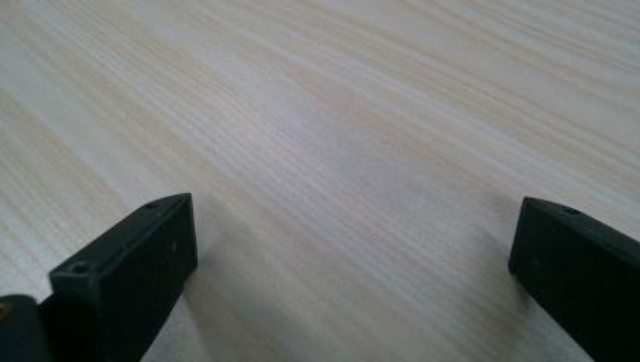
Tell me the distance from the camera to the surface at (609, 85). 129 mm
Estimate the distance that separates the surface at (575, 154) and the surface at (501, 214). 39 mm
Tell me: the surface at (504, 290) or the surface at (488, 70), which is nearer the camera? the surface at (504, 290)
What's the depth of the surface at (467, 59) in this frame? 135 mm
